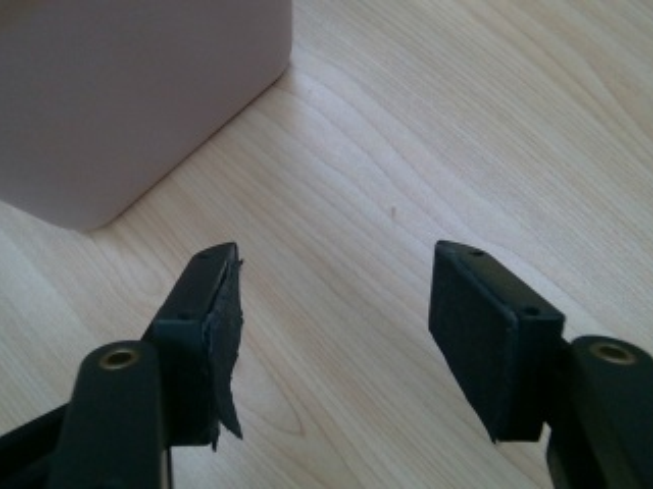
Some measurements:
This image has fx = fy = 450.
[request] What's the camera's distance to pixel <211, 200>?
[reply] Approximately 0.212 m
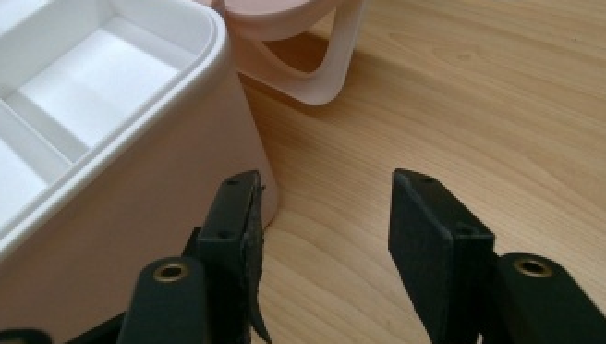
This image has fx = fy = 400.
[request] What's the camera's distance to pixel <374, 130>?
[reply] Approximately 0.279 m
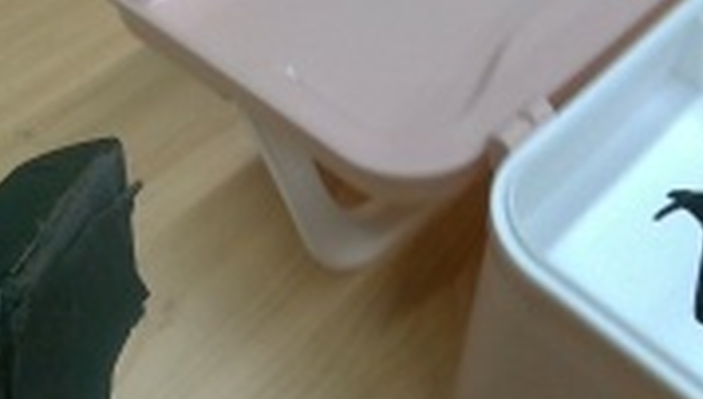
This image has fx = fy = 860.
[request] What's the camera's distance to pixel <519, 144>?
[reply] Approximately 0.230 m
